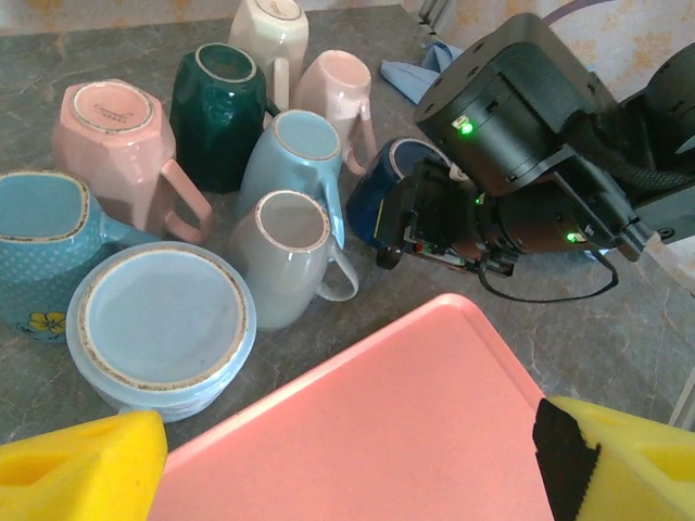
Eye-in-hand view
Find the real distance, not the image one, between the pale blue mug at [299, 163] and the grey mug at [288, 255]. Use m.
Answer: 0.084
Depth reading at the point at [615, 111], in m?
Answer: 0.206
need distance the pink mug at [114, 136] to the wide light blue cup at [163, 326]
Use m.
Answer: 0.123
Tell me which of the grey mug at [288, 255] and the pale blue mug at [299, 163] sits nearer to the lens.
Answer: grey mug
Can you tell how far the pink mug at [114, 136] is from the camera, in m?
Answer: 0.263
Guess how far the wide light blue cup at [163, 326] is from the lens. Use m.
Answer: 0.242
